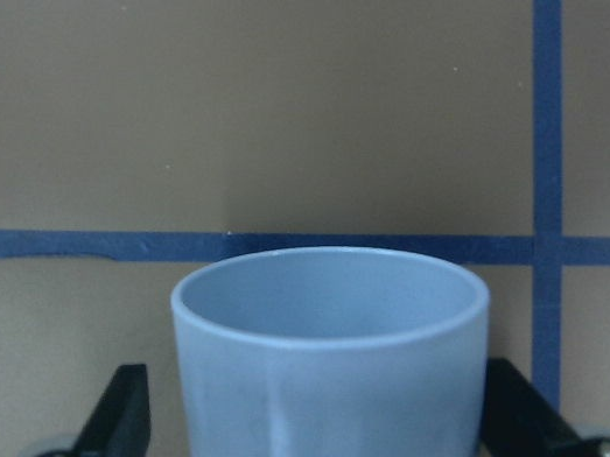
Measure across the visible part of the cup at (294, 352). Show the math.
Actual span: about 7.6 cm
Endpoints: (177, 352), (485, 352)
Span in pixels = 485 - 177 = 308 px
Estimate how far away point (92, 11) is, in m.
0.178
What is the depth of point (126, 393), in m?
0.129
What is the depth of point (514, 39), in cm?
18.2
